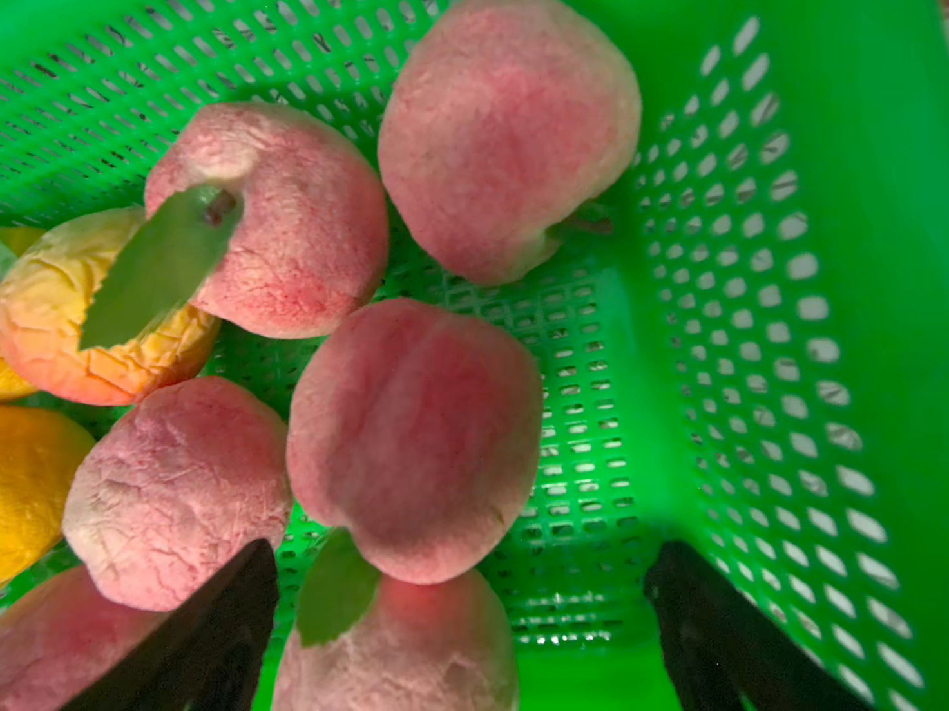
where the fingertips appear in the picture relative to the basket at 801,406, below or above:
Below.
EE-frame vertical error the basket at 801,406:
Up by 2.8 centimeters.
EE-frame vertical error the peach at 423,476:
Up by 1.5 centimeters.
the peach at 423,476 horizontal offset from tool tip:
Left by 1.1 centimeters.
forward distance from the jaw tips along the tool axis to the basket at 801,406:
1.7 centimeters.
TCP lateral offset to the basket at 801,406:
Right by 7.4 centimeters.
